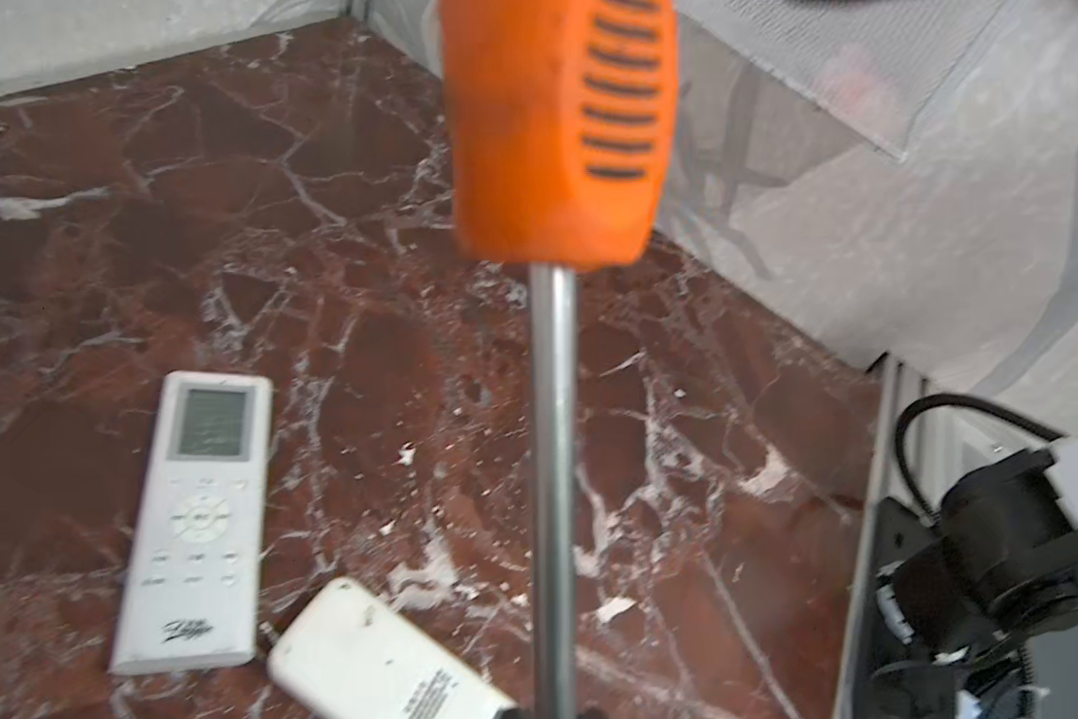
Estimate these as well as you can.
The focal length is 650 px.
What is the longest measurement of the white remote control at pixel (190, 593), in centimeters?

It's 15.4 centimeters long.

Taking depth into account, what's the distance between the white remote control at pixel (190, 593) and the screwdriver at pixel (559, 51), in centimeters?

That's roughly 33.4 centimeters.

The screwdriver at pixel (559, 51) and the white remote control at pixel (190, 593): which one is nearer to the camera?

The screwdriver is in front.

